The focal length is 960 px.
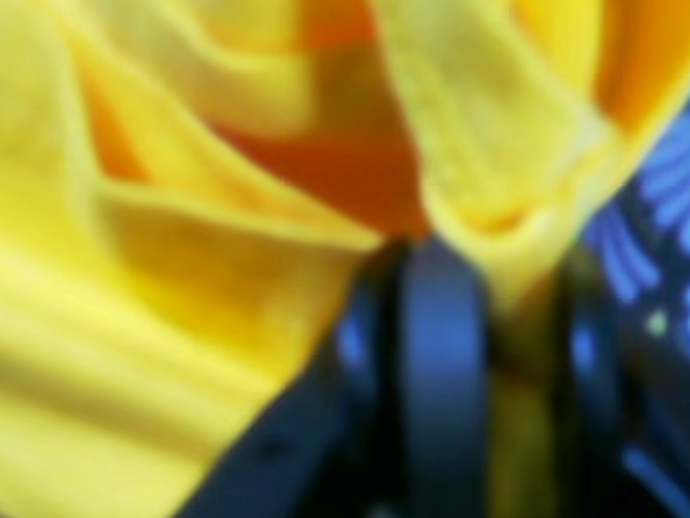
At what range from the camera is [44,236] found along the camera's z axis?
0.156 metres

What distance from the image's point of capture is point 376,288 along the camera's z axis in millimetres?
100

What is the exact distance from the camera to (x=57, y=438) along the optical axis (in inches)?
6.14

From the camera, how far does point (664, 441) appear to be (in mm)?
80

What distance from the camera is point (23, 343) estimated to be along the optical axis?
0.151m
